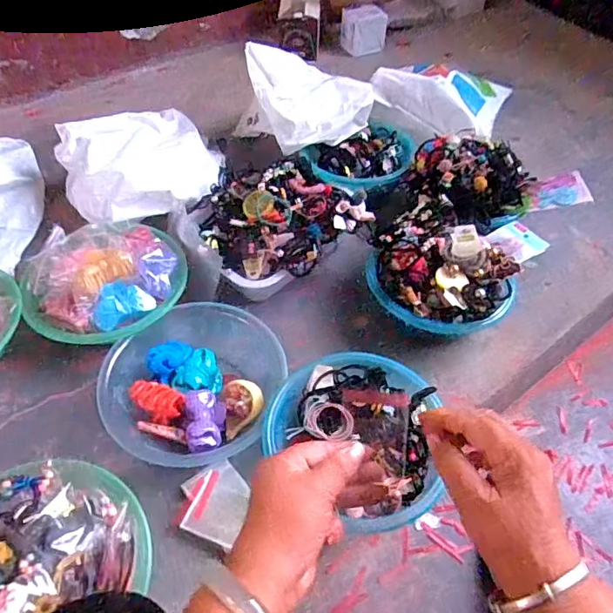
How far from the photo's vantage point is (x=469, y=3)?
1.65 meters

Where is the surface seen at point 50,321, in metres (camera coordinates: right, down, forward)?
(-0.359, 0.021, 0.708)

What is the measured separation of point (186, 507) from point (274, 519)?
34.9cm

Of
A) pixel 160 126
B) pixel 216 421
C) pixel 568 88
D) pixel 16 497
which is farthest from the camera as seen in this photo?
pixel 568 88

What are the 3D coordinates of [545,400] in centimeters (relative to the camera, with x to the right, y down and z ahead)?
(46.1, 18.2, 97.6)

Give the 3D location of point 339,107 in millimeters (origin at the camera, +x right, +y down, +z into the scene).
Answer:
(66, -401, 1021)

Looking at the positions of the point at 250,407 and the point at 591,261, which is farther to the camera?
the point at 591,261

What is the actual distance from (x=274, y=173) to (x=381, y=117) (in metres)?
0.34

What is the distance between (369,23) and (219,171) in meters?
0.83

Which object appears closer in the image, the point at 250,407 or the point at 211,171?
the point at 250,407

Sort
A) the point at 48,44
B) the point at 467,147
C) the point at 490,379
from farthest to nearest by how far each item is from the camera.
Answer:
1. the point at 48,44
2. the point at 467,147
3. the point at 490,379

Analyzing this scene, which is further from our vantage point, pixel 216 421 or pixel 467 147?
pixel 467 147

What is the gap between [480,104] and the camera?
1.10 m

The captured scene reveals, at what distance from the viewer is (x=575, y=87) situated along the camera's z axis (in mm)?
1334

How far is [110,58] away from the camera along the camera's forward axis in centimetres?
126.3

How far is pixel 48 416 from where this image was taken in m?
0.70

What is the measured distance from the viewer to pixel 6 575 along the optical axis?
471 mm

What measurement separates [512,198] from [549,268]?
153 mm

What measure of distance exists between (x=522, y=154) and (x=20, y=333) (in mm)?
1155

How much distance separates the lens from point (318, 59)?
1.45m

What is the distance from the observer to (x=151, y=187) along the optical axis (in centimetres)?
85.3

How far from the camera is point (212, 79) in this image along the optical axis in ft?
4.35

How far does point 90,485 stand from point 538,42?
60.74 inches
